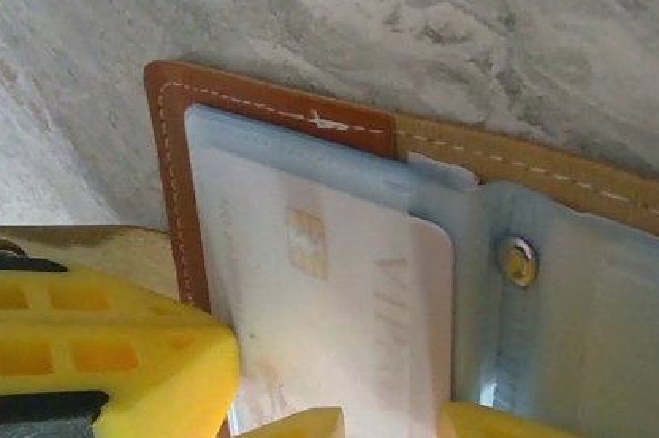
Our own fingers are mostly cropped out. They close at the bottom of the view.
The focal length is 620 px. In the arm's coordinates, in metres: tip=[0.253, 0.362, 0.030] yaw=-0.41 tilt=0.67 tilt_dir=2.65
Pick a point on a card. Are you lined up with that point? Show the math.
Card: at (341, 294)
Spot straight below the gripper: (410, 418)
Gap right in the image ≈ -0.012 m
Gap up in the image ≈ 0.018 m
Image right, in the arm's axes = (cos(yaw), sin(yaw)) = (cos(-0.41), sin(-0.41)) = (0.917, -0.399)
Image up, in the arm's axes = (-sin(yaw), cos(yaw)) = (0.399, 0.917)
Move = gap right × image right + gap up × image up = -0.012 × (0.917, -0.399) + 0.018 × (0.399, 0.917) = (-0.004, 0.021) m
Goal = tip + move = (0.253, 0.362) + (-0.004, 0.021) = (0.249, 0.383) m
Length of the move = √((-0.004)² + 0.021²) = 0.021 m
Lined up (within 0.02 m)? 0.021 ≥ 0.02, so no
